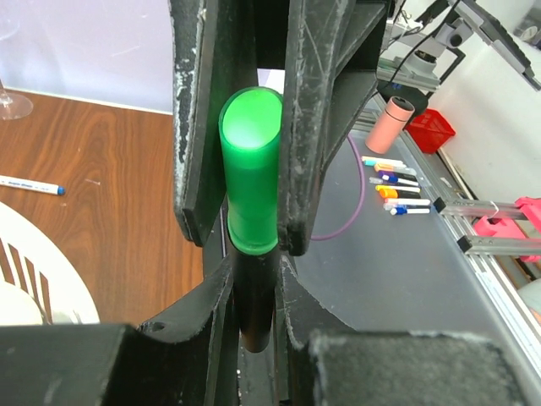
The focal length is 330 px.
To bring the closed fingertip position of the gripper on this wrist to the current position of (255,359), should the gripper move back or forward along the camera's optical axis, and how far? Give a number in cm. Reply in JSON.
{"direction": "forward", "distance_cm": 27.9}

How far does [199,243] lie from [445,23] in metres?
0.848

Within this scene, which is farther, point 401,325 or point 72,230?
point 401,325

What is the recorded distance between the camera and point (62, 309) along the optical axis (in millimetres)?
310

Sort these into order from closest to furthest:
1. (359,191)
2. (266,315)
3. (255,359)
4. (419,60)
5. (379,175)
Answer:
(266,315), (255,359), (359,191), (379,175), (419,60)

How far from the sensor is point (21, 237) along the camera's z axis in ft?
0.954

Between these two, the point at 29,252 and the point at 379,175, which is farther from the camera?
the point at 379,175

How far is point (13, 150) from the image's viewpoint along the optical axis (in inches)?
21.05

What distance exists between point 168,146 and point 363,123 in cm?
57.2

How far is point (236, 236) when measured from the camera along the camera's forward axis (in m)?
0.091

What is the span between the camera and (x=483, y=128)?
7.850 feet

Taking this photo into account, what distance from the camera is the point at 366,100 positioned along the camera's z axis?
0.111 metres

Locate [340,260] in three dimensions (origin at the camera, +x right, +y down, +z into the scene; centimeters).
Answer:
(11.4, 9.6, 58.3)

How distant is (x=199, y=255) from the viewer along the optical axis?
0.510m

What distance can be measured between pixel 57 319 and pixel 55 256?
0.320ft

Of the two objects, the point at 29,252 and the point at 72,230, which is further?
the point at 72,230

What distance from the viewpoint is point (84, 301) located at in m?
0.261

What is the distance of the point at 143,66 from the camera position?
0.700m

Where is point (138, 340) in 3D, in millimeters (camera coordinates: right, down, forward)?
(-16, 16, 39)

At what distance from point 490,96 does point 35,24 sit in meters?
2.684

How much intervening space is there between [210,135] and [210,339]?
0.041m

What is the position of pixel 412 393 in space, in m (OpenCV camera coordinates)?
(0.013, 0.017, 0.030)

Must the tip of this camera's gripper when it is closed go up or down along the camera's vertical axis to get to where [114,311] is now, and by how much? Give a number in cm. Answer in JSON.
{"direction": "down", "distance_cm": 11.0}

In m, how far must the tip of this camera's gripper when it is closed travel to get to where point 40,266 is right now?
0.251

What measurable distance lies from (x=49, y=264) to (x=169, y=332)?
0.918 feet

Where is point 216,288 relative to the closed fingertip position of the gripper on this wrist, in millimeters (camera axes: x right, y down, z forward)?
(-10, 0, -50)

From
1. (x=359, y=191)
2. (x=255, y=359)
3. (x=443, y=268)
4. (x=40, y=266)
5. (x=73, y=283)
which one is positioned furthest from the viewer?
(x=359, y=191)
